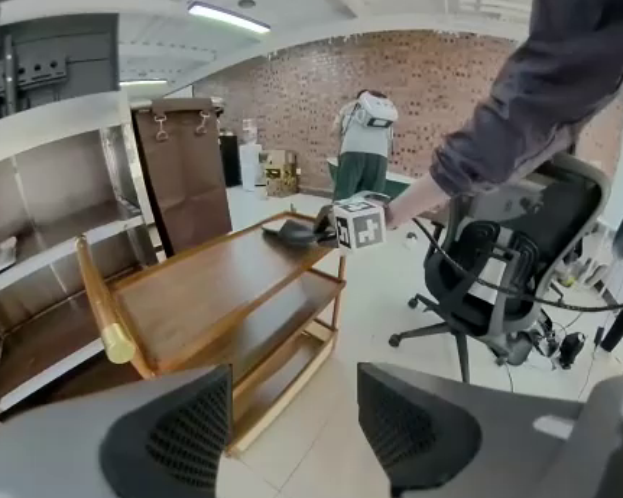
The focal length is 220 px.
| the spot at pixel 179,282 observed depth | 18.1in |
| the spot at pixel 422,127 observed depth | 112.4in |
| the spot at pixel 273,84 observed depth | 145.2in |
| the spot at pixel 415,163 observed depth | 122.1in |
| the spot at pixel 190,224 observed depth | 25.6in |
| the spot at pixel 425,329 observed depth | 40.8in |
